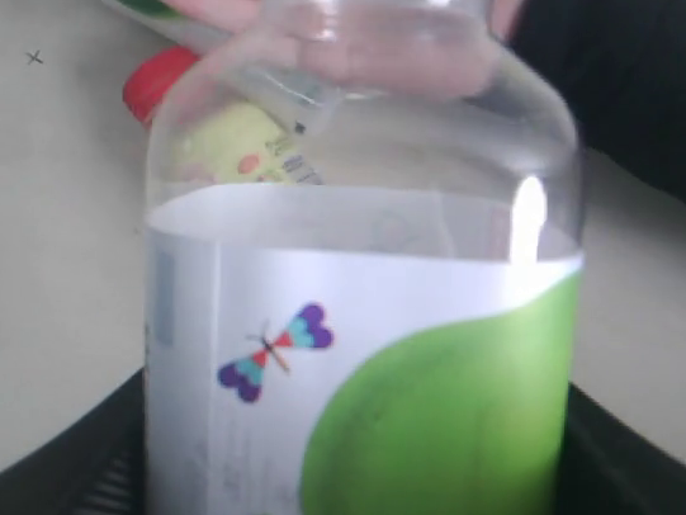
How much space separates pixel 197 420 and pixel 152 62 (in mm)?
252

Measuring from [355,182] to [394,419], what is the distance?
28 mm

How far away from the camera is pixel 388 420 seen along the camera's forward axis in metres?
0.071

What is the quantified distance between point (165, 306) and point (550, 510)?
5.8cm

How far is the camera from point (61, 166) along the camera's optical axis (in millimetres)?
340

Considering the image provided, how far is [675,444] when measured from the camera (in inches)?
13.93

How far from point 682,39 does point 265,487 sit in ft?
0.828

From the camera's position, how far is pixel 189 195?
0.077 metres

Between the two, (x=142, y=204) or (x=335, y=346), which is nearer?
(x=335, y=346)

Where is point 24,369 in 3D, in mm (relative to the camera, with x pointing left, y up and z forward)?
(175, -61, 351)

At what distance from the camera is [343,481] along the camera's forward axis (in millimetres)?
72

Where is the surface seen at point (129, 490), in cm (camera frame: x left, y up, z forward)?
(2.9, -3.1, 8.7)

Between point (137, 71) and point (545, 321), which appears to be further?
point (137, 71)

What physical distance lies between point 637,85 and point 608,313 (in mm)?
136

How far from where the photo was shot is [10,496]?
71 millimetres

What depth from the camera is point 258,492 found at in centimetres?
7.3

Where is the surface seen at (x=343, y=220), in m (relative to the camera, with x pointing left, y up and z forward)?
(0.000, 0.004, 0.072)

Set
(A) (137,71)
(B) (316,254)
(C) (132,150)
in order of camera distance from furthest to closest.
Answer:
1. (C) (132,150)
2. (A) (137,71)
3. (B) (316,254)

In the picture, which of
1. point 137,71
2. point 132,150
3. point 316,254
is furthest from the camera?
point 132,150

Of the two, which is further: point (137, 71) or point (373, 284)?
point (137, 71)

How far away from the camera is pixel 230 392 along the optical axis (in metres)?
0.072

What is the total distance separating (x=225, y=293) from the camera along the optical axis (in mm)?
71

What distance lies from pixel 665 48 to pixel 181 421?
251 mm
